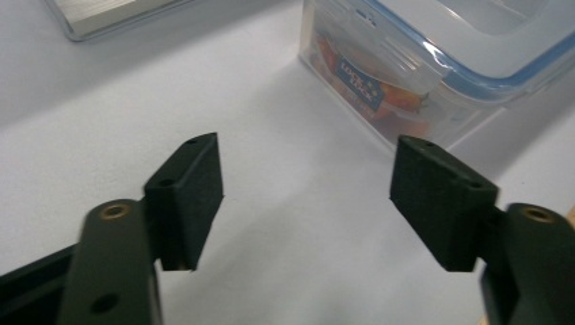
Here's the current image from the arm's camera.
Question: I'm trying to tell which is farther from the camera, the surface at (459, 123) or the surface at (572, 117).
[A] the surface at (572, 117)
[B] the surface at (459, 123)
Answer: [A] the surface at (572, 117)

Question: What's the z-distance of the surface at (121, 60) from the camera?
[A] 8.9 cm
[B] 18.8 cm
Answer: [B] 18.8 cm

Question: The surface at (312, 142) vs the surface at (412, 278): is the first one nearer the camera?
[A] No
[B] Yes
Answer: [A] No

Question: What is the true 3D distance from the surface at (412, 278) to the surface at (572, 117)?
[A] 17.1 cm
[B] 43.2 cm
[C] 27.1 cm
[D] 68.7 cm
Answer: [A] 17.1 cm

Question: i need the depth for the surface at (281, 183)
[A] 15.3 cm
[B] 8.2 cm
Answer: [A] 15.3 cm

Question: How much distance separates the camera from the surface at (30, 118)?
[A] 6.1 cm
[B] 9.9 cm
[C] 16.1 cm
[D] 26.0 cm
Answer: [C] 16.1 cm

